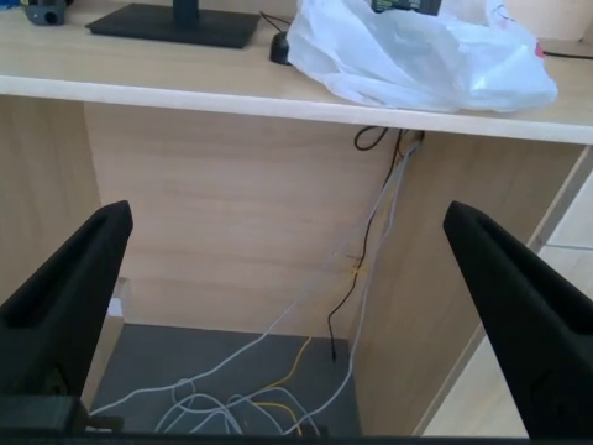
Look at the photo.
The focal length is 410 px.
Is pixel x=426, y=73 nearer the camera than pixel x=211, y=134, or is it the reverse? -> pixel x=426, y=73
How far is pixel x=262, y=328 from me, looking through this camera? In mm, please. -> 1262
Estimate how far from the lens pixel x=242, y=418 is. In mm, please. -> 1047
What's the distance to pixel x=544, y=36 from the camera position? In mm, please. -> 836
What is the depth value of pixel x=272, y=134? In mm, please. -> 882
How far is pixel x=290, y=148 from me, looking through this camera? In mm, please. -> 905
